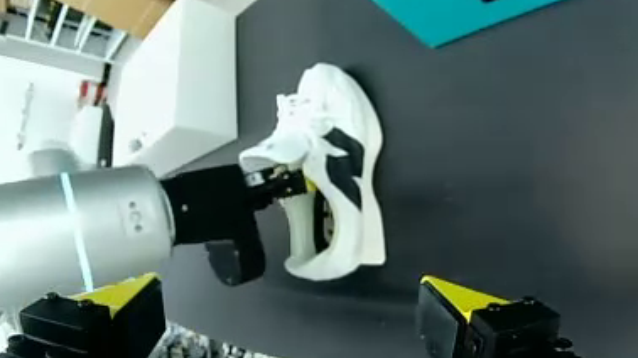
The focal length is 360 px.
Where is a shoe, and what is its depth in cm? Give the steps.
Position in the image: (326, 137)
Opposite edges: (289, 95), (363, 263)
Apparent size = √((363 − 289)² + (263 − 95)²) = 184 px
Physical size ≈ 23.4 cm
Distance = focal length × physical size ÷ apparent size = 360 × 23.4 ÷ 184 = 45.8 cm
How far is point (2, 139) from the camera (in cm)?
359.2
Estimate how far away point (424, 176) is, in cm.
40.5
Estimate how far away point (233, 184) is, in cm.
32.2
